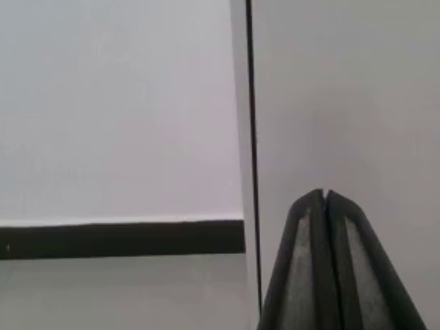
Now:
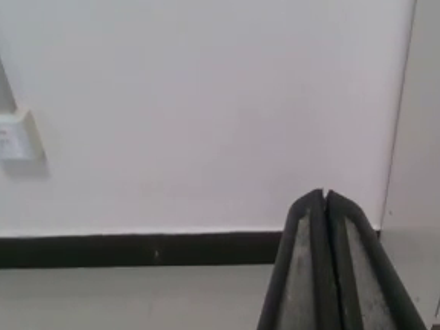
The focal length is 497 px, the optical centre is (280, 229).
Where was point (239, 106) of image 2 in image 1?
[53, 82]
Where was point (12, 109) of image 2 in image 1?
out of view
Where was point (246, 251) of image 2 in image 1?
[104, 245]
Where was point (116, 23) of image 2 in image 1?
out of view
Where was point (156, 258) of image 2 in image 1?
[3, 253]
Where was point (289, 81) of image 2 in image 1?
[107, 52]
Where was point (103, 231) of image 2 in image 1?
out of view
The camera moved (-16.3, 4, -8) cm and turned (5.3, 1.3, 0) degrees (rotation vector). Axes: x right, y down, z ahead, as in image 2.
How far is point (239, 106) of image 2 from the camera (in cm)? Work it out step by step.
Match in image 1: (53, 82)
Lens distortion: small
Without the rotation = (53, 82) rotated by (-5.3, -1.3, 0) degrees = (45, 130)
Shift in x = 45 − 239 = -194 px
Pixels from centre = 45 − 280 = -235 px
Depth = (focal length × move right − pixels from centre × move ahead) / shift = (497 × (-16.3) − (-235) × (-8)) / (-194) = (-8101.1 − 1880) / (-194) = -9981.1 / (-194) = 51.4 cm
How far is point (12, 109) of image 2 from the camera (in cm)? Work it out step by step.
Match in image 1: out of view, so can't triangulate
Estimated depth ≈ 49.1 cm
